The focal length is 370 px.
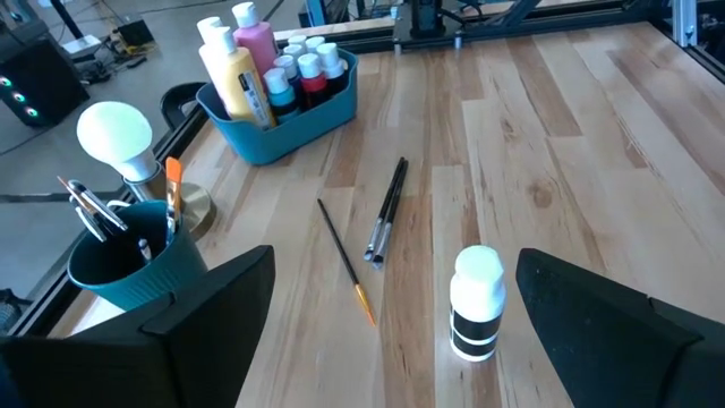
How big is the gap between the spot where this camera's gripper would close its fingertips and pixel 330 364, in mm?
206

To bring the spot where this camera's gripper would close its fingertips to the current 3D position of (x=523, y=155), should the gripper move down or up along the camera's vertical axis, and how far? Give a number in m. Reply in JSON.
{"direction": "up", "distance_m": 0.077}

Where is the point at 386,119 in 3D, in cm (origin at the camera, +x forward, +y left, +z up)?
(52.2, -3.2, 12.4)

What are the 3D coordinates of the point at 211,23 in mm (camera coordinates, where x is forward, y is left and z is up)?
(408, 172, 206)

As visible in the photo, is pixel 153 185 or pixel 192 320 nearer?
pixel 192 320

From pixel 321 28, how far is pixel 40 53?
3.087 metres

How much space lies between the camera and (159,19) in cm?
437.6

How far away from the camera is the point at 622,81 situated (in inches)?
19.42

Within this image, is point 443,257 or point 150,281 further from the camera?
point 443,257

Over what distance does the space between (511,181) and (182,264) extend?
32.4cm

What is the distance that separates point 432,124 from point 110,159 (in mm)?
368

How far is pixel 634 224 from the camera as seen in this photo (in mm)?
328

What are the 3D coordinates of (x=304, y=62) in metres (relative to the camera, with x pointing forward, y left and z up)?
(0.460, 0.076, 0.181)

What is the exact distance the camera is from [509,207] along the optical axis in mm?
368

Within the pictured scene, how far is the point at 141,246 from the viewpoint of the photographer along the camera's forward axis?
0.925 ft

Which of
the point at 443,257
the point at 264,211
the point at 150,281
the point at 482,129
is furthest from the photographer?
the point at 482,129

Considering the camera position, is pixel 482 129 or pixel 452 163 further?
pixel 482 129

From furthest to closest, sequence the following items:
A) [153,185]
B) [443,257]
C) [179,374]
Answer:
[153,185] → [443,257] → [179,374]

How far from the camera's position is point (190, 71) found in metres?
3.110

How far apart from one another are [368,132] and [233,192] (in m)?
0.195

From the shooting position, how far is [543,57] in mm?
577

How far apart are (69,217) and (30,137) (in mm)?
1342

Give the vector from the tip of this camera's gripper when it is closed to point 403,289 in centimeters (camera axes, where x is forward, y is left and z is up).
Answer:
(21.1, -2.4, -5.3)

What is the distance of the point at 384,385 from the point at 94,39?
442.2cm

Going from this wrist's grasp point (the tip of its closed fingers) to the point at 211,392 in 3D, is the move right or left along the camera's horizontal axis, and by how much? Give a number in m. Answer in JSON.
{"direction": "left", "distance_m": 0.041}

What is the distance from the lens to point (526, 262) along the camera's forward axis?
0.334ft

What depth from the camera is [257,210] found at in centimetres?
42.7
